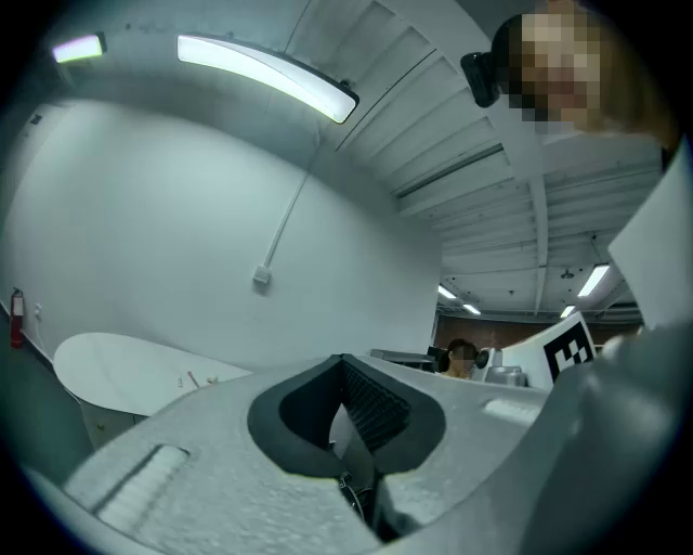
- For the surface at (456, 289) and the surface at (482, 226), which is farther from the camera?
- the surface at (456, 289)
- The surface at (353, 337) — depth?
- approx. 1.26 metres
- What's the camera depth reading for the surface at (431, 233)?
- approx. 2.01 metres
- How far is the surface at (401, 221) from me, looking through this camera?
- approx. 1.68 metres
